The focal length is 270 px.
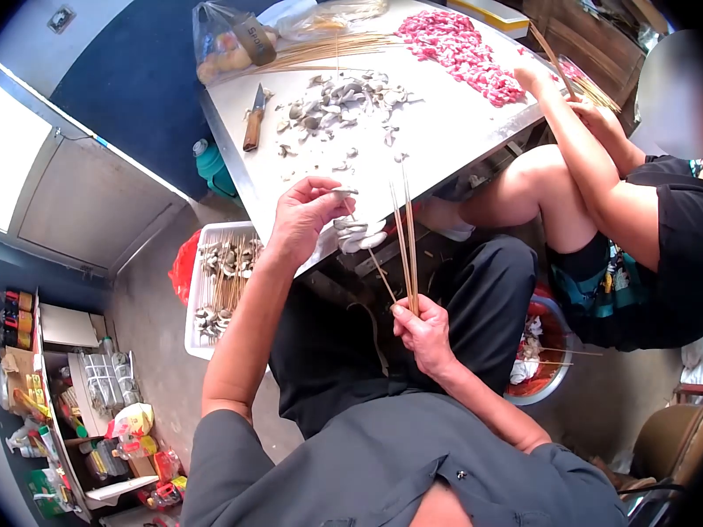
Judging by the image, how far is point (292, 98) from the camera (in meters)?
0.517

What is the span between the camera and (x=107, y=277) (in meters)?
1.096

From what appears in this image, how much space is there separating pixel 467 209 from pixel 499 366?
359 mm

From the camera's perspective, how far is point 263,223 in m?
0.446

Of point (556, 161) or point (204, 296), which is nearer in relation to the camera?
point (556, 161)

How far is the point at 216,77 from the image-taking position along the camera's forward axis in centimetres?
59.8

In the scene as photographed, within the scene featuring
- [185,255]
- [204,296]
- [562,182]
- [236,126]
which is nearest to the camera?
[562,182]

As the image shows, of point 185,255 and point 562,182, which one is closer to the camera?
point 562,182

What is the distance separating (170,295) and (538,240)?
59.15 inches

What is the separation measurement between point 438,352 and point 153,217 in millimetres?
1374

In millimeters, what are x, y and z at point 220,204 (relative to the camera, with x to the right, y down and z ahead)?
(-596, -274, 1109)

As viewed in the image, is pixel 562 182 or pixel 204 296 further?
pixel 204 296

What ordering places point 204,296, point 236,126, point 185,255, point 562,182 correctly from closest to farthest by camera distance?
1. point 562,182
2. point 236,126
3. point 204,296
4. point 185,255

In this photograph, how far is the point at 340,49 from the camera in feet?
1.741

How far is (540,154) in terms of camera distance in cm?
34.7

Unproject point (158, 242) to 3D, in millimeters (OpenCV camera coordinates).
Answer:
(-987, -116, 1122)

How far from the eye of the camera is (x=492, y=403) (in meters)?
0.307

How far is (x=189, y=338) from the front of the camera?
594mm

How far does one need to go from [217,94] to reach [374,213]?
2.072 ft

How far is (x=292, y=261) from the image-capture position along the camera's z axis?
1.117 feet

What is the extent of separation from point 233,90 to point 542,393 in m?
1.131

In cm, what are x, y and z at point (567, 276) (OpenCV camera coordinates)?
(44.5, 2.2, 42.3)

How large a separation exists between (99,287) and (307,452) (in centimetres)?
164.0
